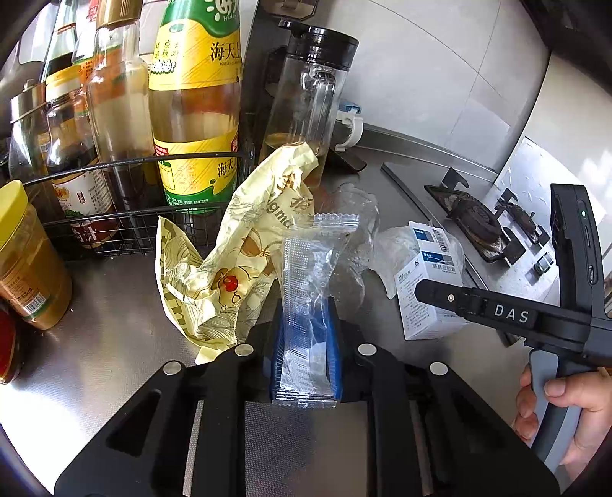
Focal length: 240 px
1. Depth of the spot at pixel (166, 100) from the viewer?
Depth: 4.1 in.
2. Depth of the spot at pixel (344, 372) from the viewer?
Depth: 2.7 in.
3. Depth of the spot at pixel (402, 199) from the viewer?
Depth: 14.5 in.
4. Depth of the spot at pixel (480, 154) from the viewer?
Depth: 25.9 in.
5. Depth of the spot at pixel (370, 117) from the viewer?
Depth: 18.2 in.
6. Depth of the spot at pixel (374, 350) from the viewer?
Depth: 3.0 in.
